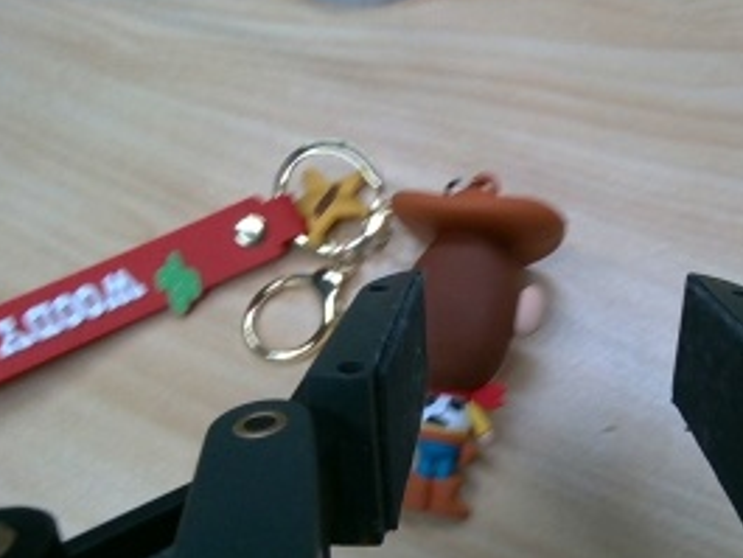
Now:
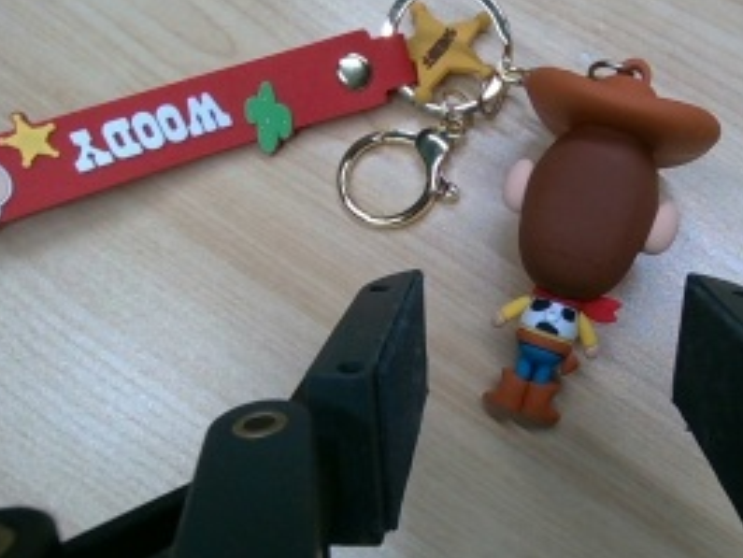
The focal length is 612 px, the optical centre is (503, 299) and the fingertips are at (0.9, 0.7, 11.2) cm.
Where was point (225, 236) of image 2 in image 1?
[143, 395]
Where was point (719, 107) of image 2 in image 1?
[580, 205]
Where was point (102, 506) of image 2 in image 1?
out of view
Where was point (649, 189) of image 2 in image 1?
[513, 279]
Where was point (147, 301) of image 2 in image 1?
[67, 468]
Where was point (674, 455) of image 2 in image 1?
[594, 533]
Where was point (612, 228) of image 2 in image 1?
[482, 317]
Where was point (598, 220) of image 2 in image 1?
[469, 311]
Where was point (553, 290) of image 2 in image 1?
[442, 384]
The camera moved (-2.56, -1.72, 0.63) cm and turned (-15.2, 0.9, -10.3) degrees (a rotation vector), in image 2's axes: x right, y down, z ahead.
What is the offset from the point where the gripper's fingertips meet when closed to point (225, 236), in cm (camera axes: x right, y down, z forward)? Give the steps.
Same point in image 1: (143, 395)
Lens distortion: small
With the camera's turn undone = (143, 395) rotated by (15.2, -0.9, 10.3) degrees = (130, 164)
Disparity in x = 130 - 225 = -95 px
Pixels from centre = 130 - 503 = -373 px
Depth = (focal length * move right - pixels from centre * move ahead) / disparity = (612 * (-2.56) - (-373) * 0.63) / (-95) = (-1566.72 - (-234.99)) / (-95) = -1331.73 / (-95) = 14.0 cm
Right of the camera = (x - centre x) * depth / focal length = (225 - 503) * 14.0 / 612 = -6.4 cm
Down from the camera = (y - centre y) * depth / focal length = (236 - 299) * 14.0 / 612 = -1.4 cm
Offset = (right, down, depth) - fingertips = (-6.4, -1.4, 14.0) - (0.9, 0.7, 11.2) = (-7.3, -2.1, 2.8) cm
Between the fingers? no
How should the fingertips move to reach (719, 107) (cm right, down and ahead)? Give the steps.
Same point in image 1: (580, 205)
Lens distortion: small
With the camera's turn undone = (580, 205) rotated by (15.2, -0.9, 10.3) degrees = (608, 45)
Disparity in x = 608 - 719 = -111 px
Pixels from centre = 608 - 503 = 105 px
Depth = (focal length * move right - pixels from centre * move ahead) / disparity = (612 * (-2.56) - 105 * 0.63) / (-111) = (-1566.72 - 66.15) / (-111) = -1632.87 / (-111) = 14.7 cm
Right of the camera = (x - centre x) * depth / focal length = (719 - 503) * 14.7 / 612 = 5.2 cm
Down from the camera = (y - centre y) * depth / focal length = (107 - 299) * 14.7 / 612 = -4.6 cm
Offset = (right, down, depth) - fingertips = (5.2, -4.6, 14.7) - (0.9, 0.7, 11.2) = (4.3, -5.3, 3.5) cm
Between the fingers? no
